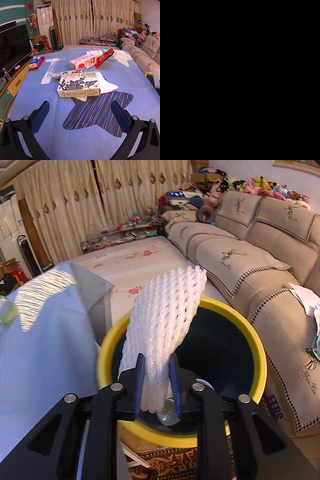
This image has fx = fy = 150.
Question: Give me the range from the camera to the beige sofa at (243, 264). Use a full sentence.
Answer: In camera coordinates, the beige sofa at (243, 264) has a depth of 28.8 inches.

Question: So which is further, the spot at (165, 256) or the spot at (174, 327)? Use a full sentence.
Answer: Between the spot at (165, 256) and the spot at (174, 327), the one lying at greater depth is the spot at (165, 256).

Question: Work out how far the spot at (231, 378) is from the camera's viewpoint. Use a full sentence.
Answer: The estimated depth of the spot at (231, 378) from the camera is 8.9 inches.

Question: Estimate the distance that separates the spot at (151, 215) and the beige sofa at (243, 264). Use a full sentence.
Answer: The real-world distance between the spot at (151, 215) and the beige sofa at (243, 264) is approximately 81.9 inches.

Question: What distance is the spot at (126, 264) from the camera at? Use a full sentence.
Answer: Measured from the camera, the spot at (126, 264) is 57.6 inches away.

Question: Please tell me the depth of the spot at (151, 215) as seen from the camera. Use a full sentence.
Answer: The spot at (151, 215) has a depth from the camera of 83.0 inches.

